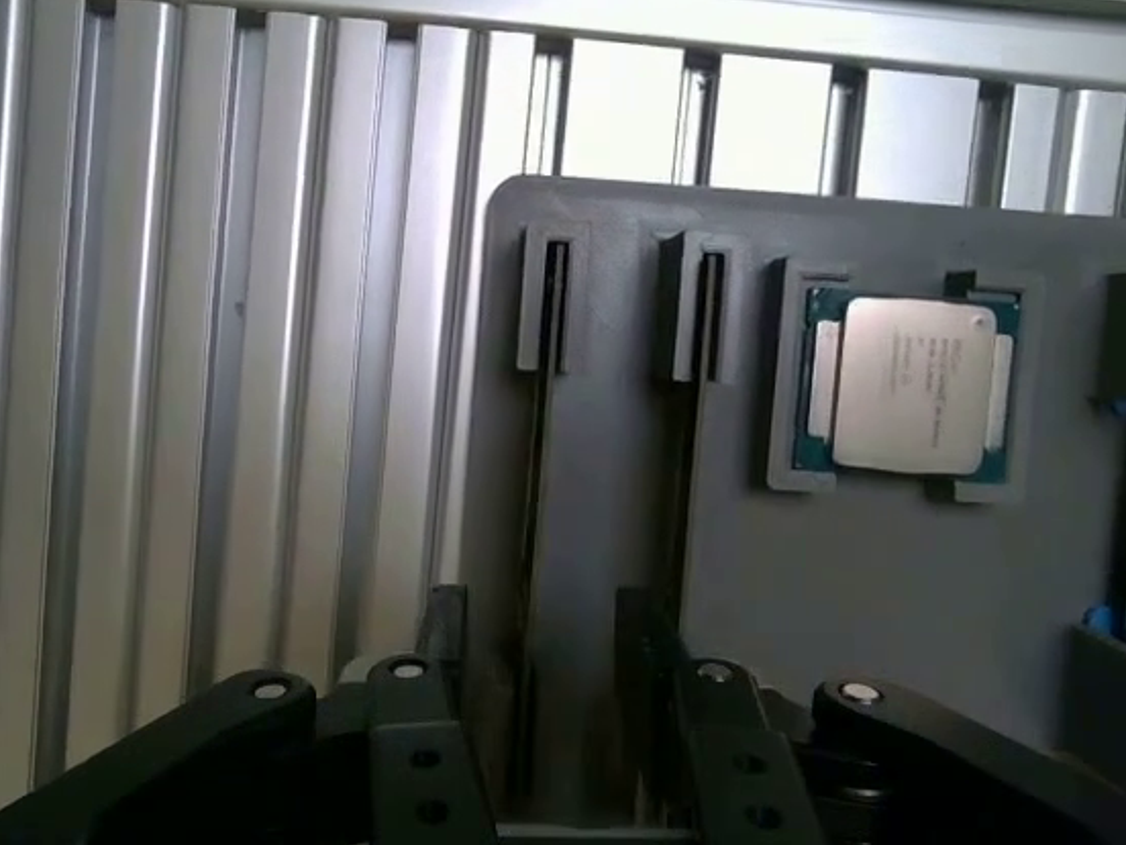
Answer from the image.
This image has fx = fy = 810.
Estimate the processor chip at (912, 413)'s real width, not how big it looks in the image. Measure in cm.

approximately 3.9 centimeters

